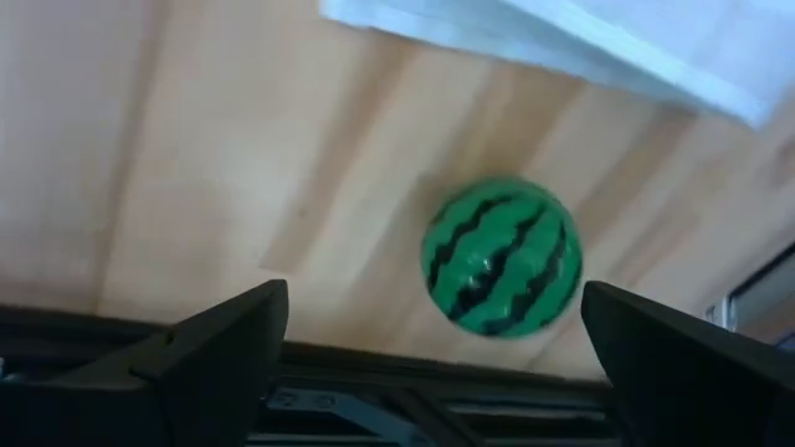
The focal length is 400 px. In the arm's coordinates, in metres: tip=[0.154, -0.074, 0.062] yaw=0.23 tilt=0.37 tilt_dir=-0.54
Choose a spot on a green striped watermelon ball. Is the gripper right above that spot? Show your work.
Green striped watermelon ball: pixel (502, 258)
Going straight down, the gripper lands at: (378, 178)
Gap right in the picture: about 0.035 m
Gap up in the picture: about -0.013 m
Picture right, in the arm's axes = (cos(yaw), sin(yaw)) = (cos(0.23), sin(0.23)) = (0.974, 0.228)
Picture up, in the arm's axes = (-sin(yaw), cos(yaw)) = (-0.228, 0.974)
Move = gap right * picture right + gap up * picture up = 0.035 * (0.974, 0.228) + (-0.013) * (-0.228, 0.974) = (0.037, -0.005) m
Goal = tip + move = (0.154, -0.074) + (0.037, -0.005) = (0.191, -0.079) m
Length of the move = sqrt(0.037^2 + (-0.005)^2) = 0.037 m
Lined up (within 0.02 m)? 0.037 >= 0.02, so no
